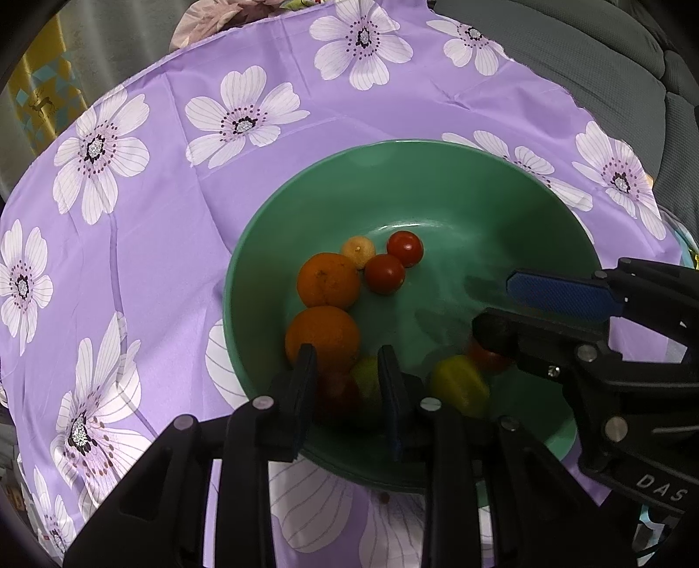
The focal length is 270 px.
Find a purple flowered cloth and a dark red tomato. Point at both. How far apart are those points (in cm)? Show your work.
Purple flowered cloth: at (166, 221), depth ≈ 28.3 cm
Dark red tomato: at (404, 245), depth ≈ 19.2 cm
Offset across the image ≈ 28.5 cm
Depth offset = 28.3 − 19.2 = 9.1 cm
Distance = √(offset across the image² + depth offset²) = √(28.5² + 9.1²) = 29.9 cm
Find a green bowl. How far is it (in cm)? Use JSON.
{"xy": [484, 219], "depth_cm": 19.0}
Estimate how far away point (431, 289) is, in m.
0.193
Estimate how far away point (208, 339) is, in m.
0.163
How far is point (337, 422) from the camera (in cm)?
12.2
